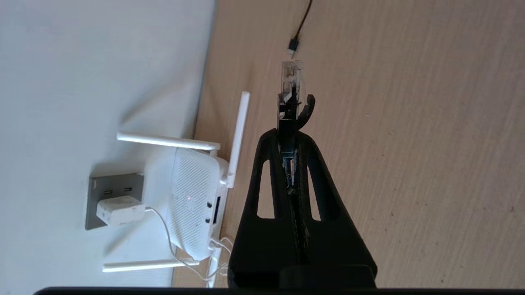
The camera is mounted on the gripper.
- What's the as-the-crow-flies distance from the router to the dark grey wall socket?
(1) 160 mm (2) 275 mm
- (1)
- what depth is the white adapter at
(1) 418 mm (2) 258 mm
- (1)
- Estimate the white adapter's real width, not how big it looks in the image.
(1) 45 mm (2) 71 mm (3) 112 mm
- (1)
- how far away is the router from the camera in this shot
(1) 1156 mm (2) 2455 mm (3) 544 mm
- (3)
